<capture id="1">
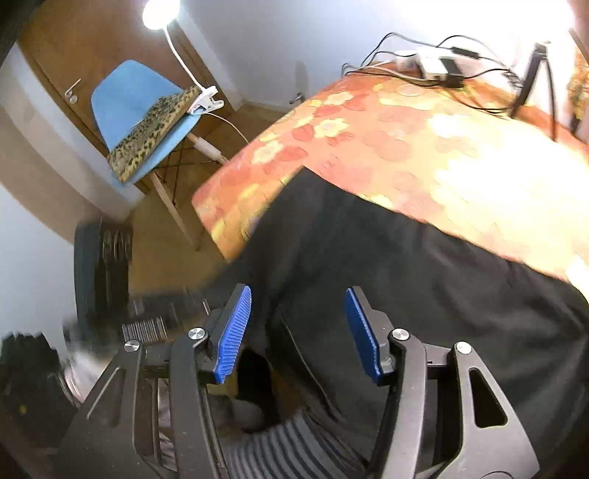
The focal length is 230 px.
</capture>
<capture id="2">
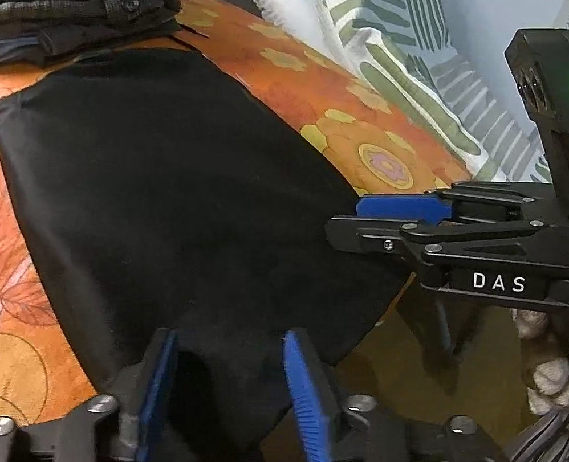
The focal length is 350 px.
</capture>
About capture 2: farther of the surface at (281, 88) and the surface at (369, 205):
The surface at (281, 88).
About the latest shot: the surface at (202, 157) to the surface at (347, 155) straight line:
16.8cm.
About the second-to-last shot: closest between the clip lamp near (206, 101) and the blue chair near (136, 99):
The clip lamp.
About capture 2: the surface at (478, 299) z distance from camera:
11.9cm.
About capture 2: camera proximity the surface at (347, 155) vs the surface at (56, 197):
The surface at (56, 197).
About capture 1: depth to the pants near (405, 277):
19.8cm.
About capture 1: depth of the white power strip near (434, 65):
31.9cm.
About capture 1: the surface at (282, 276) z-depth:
24.8cm.
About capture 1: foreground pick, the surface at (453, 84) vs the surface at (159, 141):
The surface at (453, 84).
